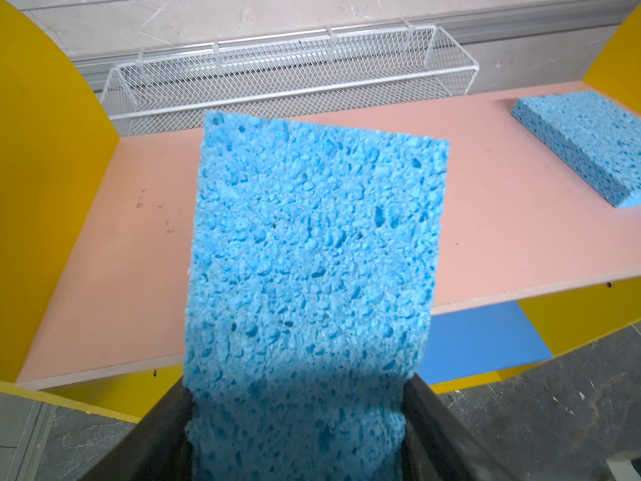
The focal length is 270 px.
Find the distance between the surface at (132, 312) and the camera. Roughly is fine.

Maybe 0.14 m.

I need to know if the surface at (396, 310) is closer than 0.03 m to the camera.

no

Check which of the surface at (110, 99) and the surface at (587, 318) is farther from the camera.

It's the surface at (587, 318).

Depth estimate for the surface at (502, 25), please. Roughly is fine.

Maybe 0.40 m.

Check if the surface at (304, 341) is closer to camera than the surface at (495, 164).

yes

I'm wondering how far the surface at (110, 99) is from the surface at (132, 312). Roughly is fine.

They're about 0.27 m apart.

